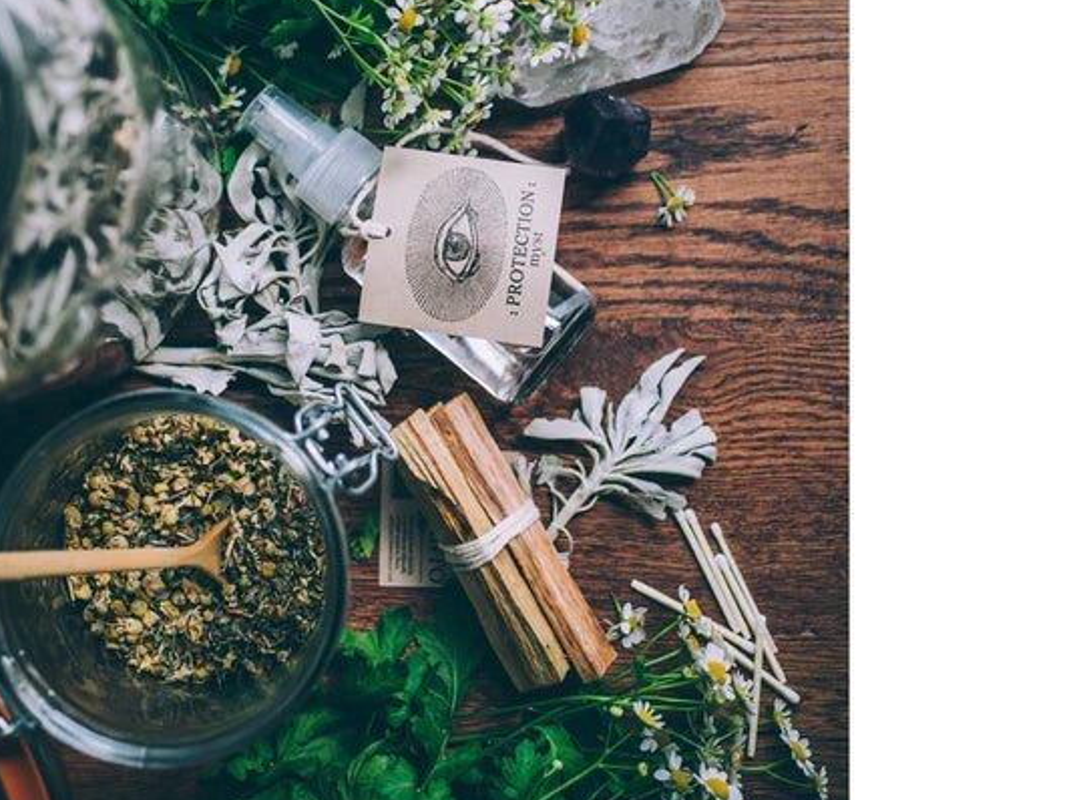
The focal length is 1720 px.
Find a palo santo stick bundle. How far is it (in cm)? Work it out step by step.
Position in the image: (505, 549)
Edges: (420, 411), (583, 678)
Size in the image = √((583 − 420)² + (678 − 411)²) = 313 px
Real size ≈ 9.6 cm
Distance from the camera = focal length × real size / size in the image = 1720 × 9.6 / 313 = 52.8 cm
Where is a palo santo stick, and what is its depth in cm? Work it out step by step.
Position in the image: (529, 541)
Edges: (447, 403), (601, 674)
Size in the image = √((601 − 447)² + (674 − 403)²) = 312 px
Real size ≈ 9.6 cm
Distance from the camera = focal length × real size / size in the image = 1720 × 9.6 / 312 = 52.9 cm
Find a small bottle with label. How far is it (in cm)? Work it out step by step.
Position in the image: (348, 200)
Edges: (252, 103), (553, 368)
Size in the image = √((553 − 252)² + (368 − 103)²) = 401 px
Real size ≈ 12.5 cm
Distance from the camera = focal length × real size / size in the image = 1720 × 12.5 / 401 = 53.6 cm
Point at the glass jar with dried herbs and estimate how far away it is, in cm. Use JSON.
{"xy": [79, 169], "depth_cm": 45.6}
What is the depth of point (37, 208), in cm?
44.9
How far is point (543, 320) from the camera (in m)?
0.539
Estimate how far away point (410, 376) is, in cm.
54.6
